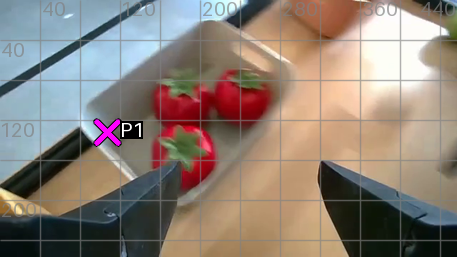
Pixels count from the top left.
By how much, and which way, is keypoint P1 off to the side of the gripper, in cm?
left: 15.7 centimetres
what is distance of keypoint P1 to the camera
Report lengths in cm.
27.4 centimetres
